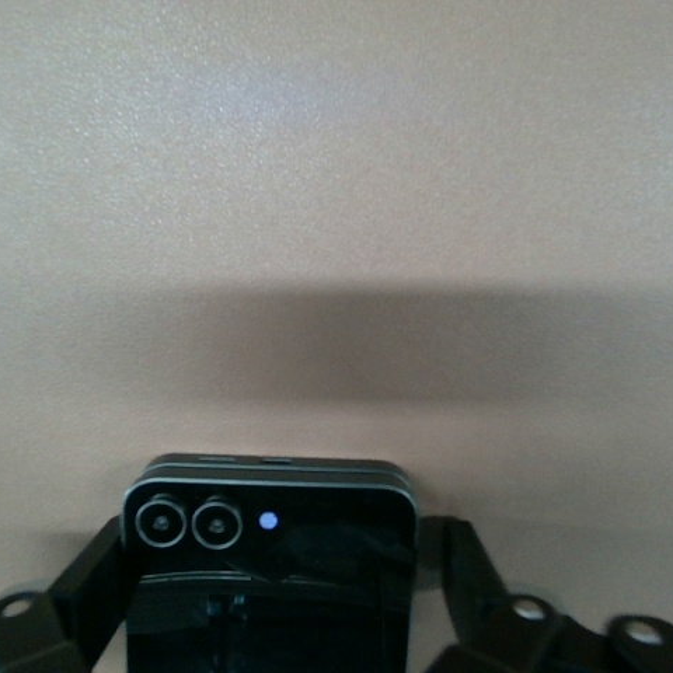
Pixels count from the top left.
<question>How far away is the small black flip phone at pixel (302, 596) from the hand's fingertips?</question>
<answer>Around 2.9 cm</answer>
